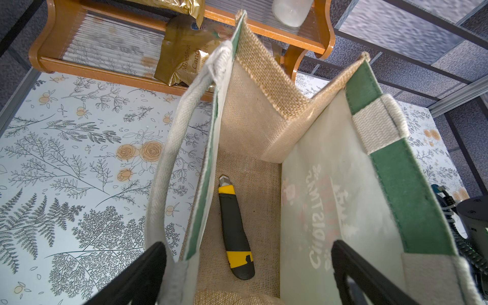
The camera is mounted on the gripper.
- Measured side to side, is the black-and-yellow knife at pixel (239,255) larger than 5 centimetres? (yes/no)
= No
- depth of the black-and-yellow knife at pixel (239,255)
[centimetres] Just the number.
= 26.7
